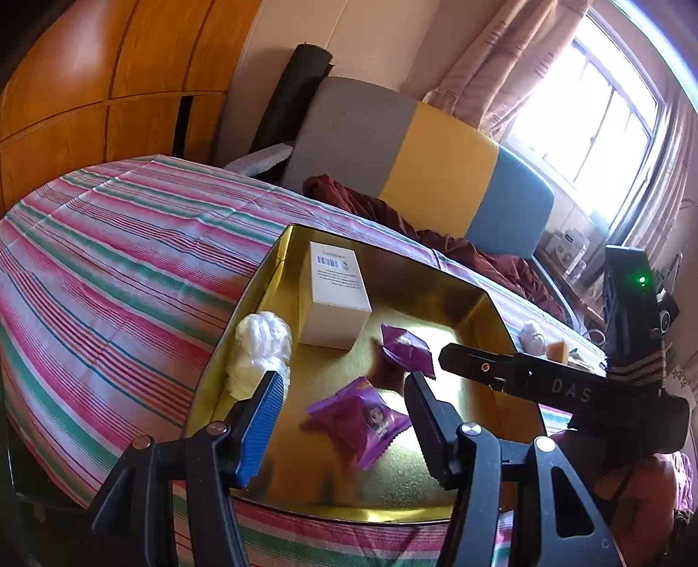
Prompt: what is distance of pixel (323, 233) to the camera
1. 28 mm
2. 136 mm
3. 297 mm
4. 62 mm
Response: 3

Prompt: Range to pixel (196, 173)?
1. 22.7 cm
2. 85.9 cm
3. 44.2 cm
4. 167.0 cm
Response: 3

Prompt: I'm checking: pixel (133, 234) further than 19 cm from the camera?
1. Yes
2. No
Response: 1

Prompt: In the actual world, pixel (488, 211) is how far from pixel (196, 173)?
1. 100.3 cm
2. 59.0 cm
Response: 1

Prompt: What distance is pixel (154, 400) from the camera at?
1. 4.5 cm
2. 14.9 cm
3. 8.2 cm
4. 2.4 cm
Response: 2

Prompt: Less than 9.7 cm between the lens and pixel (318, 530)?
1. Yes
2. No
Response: 2

